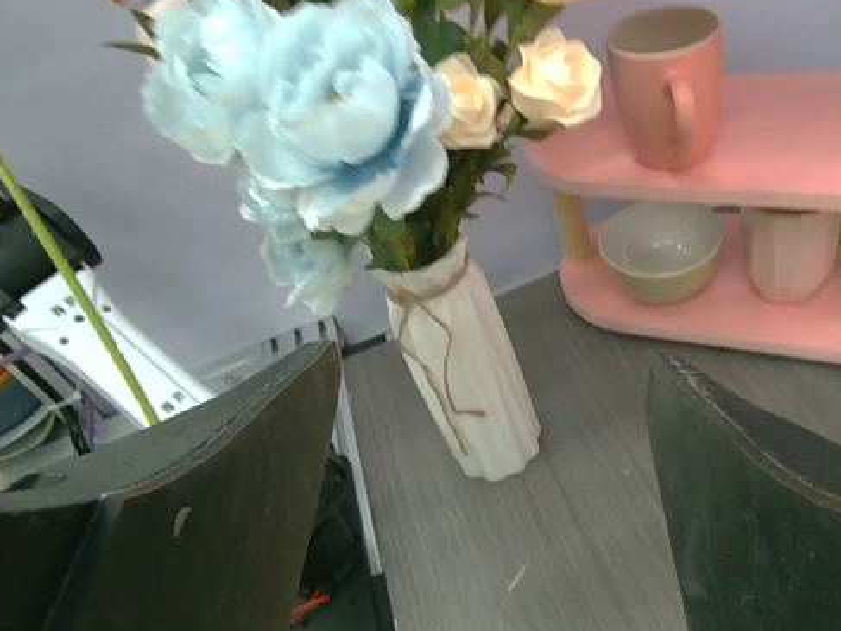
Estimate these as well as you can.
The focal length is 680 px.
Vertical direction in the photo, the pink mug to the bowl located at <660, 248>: down.
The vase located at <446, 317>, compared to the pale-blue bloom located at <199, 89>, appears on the right side in the image.
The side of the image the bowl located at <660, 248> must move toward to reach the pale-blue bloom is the left.
